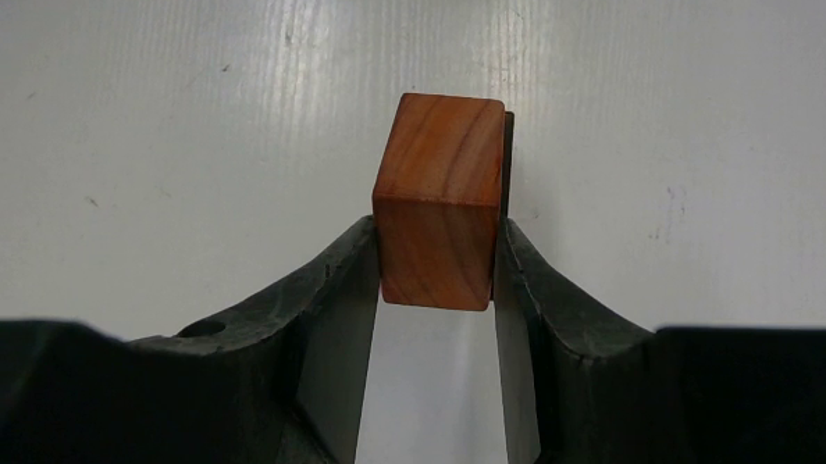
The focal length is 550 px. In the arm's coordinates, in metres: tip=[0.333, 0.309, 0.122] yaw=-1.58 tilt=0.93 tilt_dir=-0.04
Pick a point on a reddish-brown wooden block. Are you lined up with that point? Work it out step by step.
Reddish-brown wooden block: pixel (437, 189)
Spot straight below the gripper: (436, 230)
Offset right in the picture ≈ 0.000 m
Offset up in the picture ≈ 0.011 m
Picture right, in the arm's axes = (cos(yaw), sin(yaw)) = (cos(-1.58), sin(-1.58)) = (-0.009, -1.000)
Picture up, in the arm's axes = (-sin(yaw), cos(yaw)) = (1.000, -0.009)
Move = offset right × picture right + offset up × picture up = 0.000 × (-0.009, -1.000) + 0.011 × (1.000, -0.009) = (0.011, 0.000) m
Target = tip + move = (0.333, 0.309) + (0.011, 0.000) = (0.344, 0.309) m
Length of the move = √(0.011² + 0.000²) = 0.011 m
Lined up (within 0.02 m)? 0.011 < 0.02, so yes
